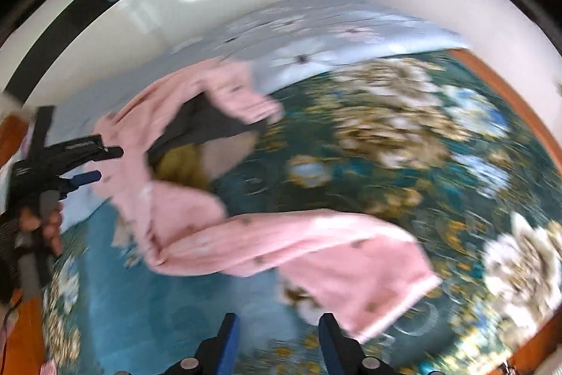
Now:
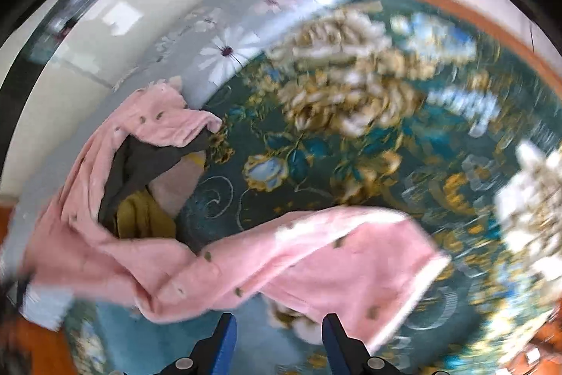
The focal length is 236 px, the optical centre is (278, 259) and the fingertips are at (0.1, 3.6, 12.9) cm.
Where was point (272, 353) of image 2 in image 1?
[269, 327]
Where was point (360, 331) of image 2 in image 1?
[358, 320]
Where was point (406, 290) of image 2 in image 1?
[402, 294]
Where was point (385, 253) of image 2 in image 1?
[391, 262]
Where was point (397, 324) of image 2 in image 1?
[387, 322]
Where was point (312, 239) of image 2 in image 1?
[339, 234]
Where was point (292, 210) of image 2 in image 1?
[325, 207]
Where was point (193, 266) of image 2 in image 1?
[225, 226]
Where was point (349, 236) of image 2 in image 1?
[367, 240]
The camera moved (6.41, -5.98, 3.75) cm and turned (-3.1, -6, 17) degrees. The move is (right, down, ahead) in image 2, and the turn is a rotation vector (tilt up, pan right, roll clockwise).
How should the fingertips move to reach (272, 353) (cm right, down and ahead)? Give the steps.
Same point in image 1: (269, 327)
Lens distortion: too large to triangulate
Depth by eye ≈ 33.2 cm
Right of the camera ≈ -0.9 cm
Down from the camera ≈ 14.1 cm
From the fingertips = (right, down, depth) - fingertips = (-0.9, 14.1, 33.2) - (0.1, 3.6, 12.9) = (-1.0, 10.5, 20.3) cm
Between the fingers? no
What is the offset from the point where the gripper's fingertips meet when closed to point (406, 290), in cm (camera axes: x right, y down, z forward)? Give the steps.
Same point in image 1: (402, 294)
Lens distortion: too large to triangulate
Depth by eye ≈ 24.0 cm
Right of the camera ≈ 14.8 cm
Down from the camera ≈ 3.6 cm
From the fingertips = (right, down, depth) - fingertips = (14.8, 3.6, 24.0) - (0.1, 3.6, 12.9) = (14.7, 0.0, 11.1) cm
Between the fingers? no
